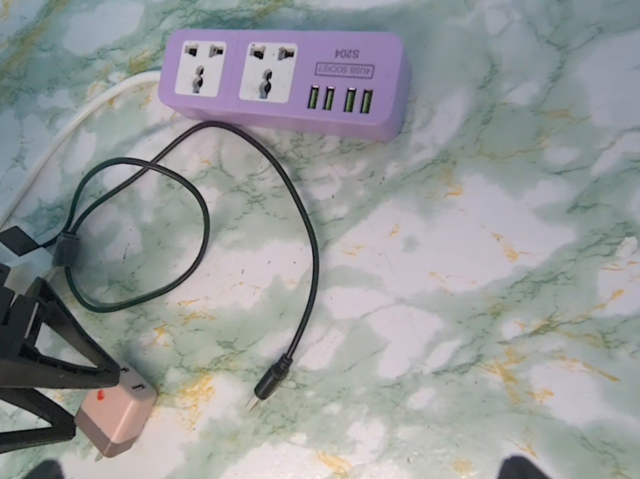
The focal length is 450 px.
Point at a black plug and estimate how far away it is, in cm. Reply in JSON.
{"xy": [276, 372], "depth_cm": 26.6}
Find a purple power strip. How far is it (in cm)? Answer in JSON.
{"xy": [326, 82], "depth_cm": 24.9}
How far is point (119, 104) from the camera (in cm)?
35.0
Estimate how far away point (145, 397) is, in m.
0.308
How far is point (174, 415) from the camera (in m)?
0.307
